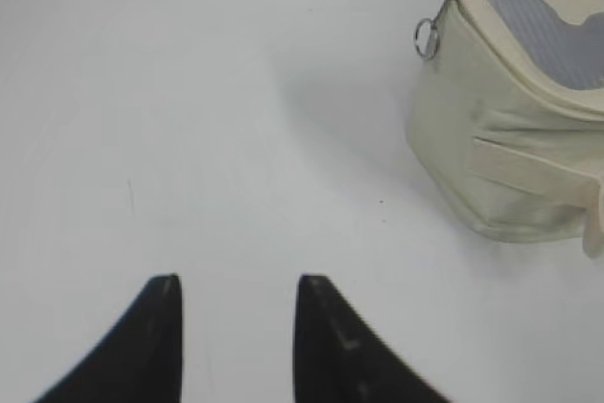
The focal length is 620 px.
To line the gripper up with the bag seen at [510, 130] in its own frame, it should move 0.172 m to the right and 0.056 m down.
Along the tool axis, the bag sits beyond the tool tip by 0.265 m.
